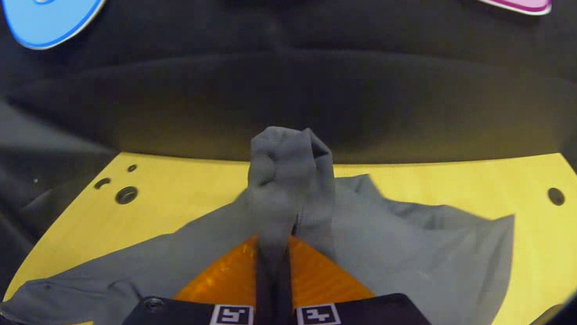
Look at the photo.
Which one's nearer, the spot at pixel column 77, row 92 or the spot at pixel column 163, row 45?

the spot at pixel column 163, row 45

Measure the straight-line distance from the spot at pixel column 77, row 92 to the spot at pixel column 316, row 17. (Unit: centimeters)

around 40.4 centimetres

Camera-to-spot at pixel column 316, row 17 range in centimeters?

around 20.0 centimetres

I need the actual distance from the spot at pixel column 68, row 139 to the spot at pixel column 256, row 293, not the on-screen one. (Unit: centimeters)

around 60.3 centimetres

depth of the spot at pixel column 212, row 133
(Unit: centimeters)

around 37.3 centimetres

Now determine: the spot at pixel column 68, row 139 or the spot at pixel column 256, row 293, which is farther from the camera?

the spot at pixel column 68, row 139

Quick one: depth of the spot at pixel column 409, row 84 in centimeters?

around 25.9 centimetres

